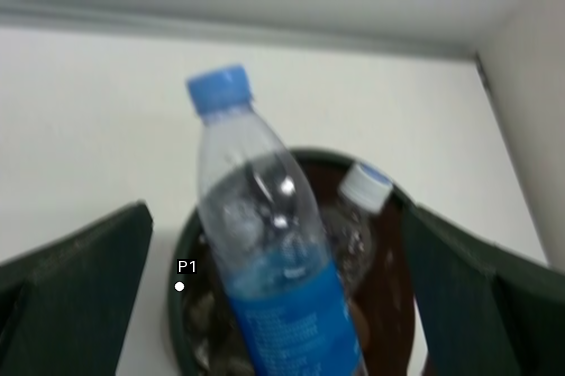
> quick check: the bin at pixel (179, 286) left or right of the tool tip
Left
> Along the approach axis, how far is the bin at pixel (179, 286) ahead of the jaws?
0.027 metres
